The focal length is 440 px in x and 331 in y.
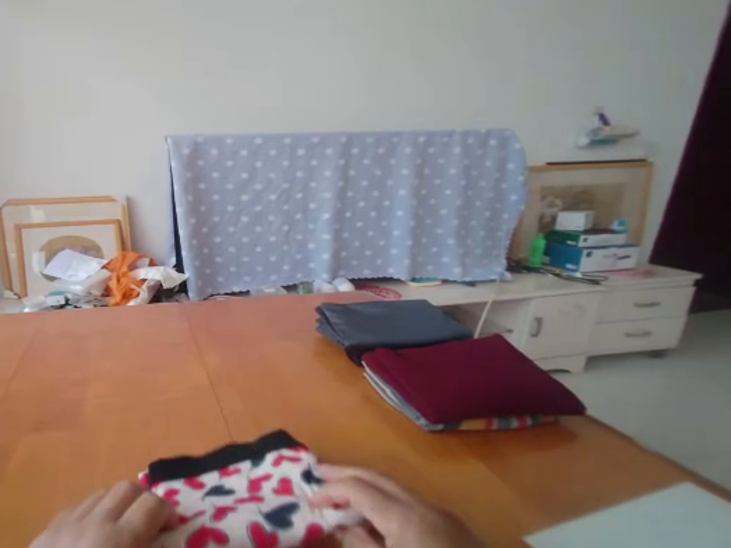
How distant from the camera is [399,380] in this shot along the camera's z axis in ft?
2.156

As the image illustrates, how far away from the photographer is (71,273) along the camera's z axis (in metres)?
1.352

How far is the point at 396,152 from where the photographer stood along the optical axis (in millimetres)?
1700

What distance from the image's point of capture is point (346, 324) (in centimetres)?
78.4

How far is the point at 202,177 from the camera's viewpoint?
1.331 m

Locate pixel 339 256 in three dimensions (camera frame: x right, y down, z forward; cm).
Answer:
(-10.2, -9.0, 175.5)

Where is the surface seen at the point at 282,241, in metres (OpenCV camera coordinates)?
(-0.287, -0.154, 1.605)

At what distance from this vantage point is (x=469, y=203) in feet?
6.441

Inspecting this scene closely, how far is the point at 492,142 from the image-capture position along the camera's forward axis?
1883 mm

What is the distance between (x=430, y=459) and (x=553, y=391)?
0.204 m

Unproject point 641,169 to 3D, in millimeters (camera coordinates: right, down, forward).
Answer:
(1170, -667, 2664)

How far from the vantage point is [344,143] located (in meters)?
1.568

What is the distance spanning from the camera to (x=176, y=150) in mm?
1252

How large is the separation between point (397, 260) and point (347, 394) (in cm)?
125.3
